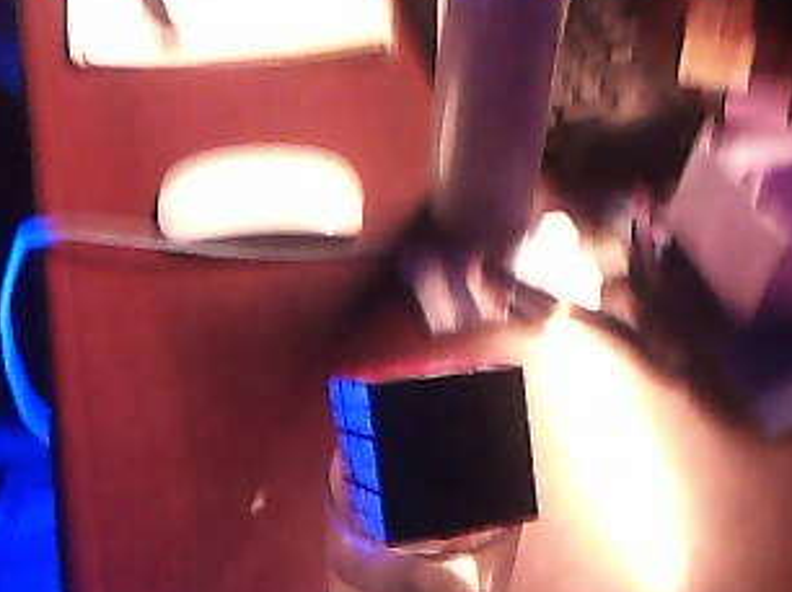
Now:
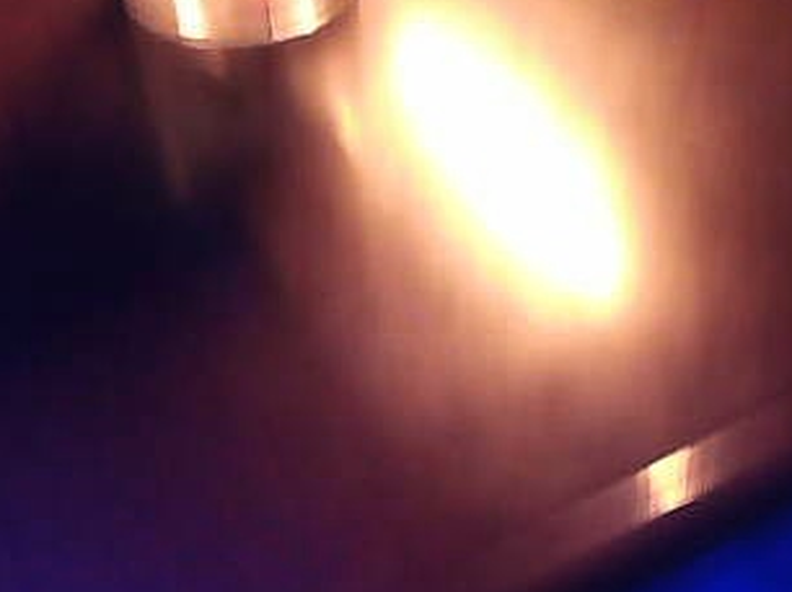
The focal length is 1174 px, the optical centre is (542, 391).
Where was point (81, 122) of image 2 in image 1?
out of view
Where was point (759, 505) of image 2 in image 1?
out of view
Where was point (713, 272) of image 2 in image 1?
out of view
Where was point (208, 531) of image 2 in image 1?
out of view
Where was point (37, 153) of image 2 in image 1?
out of view
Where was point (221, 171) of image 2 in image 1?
out of view
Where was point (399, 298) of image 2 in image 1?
out of view
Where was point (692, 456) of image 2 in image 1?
out of view
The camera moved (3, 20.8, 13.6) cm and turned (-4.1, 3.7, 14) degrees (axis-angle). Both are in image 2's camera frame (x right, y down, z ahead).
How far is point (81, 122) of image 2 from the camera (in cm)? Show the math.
Match in image 1: out of view, so can't triangulate
Depth ≈ 32.5 cm
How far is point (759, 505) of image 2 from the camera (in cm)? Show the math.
Match in image 1: out of view, so can't triangulate
Depth ≈ 23.5 cm
